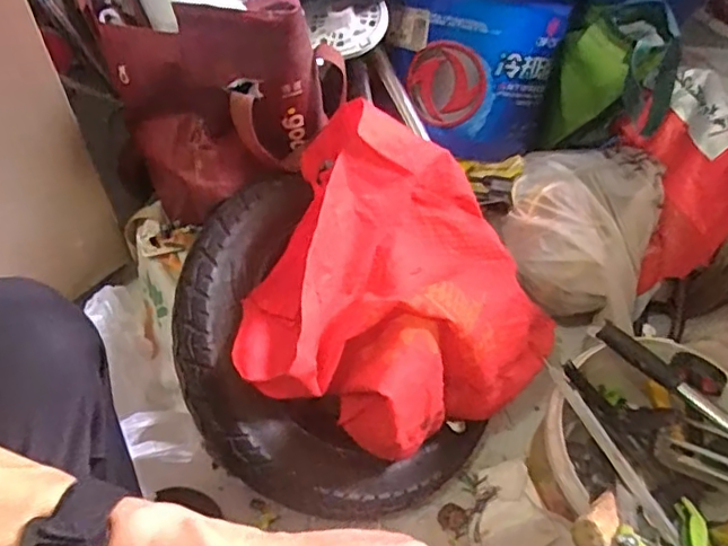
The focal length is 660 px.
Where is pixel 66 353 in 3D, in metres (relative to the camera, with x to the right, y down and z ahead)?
(-0.182, 0.049, 0.401)

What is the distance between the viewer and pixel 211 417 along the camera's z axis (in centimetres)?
64.1

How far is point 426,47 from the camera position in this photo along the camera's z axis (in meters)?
0.835

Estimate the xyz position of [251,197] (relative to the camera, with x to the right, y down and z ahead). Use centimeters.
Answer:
(-12.0, -8.0, 69.9)

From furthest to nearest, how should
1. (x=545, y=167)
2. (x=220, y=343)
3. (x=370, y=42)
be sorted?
(x=545, y=167), (x=370, y=42), (x=220, y=343)

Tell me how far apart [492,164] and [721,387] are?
385 millimetres

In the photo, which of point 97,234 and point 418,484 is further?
point 97,234

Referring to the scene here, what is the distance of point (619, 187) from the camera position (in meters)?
0.859

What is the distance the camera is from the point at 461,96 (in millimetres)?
844

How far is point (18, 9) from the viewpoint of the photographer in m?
0.542

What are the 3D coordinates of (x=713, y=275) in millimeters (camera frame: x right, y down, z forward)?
(422, 3, 791)

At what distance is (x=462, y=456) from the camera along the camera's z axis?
73.6 centimetres

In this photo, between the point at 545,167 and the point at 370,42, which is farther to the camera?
the point at 545,167

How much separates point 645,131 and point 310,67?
485mm

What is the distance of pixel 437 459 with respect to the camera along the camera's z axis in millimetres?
724

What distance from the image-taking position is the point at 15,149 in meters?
0.661

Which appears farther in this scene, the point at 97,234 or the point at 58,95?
the point at 97,234

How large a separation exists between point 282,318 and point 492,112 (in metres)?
0.403

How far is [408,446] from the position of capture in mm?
625

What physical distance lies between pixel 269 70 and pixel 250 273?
0.201 m

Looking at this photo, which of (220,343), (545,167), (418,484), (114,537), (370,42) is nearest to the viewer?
(114,537)

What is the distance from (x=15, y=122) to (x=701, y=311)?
2.648 ft

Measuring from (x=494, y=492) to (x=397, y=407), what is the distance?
0.240m
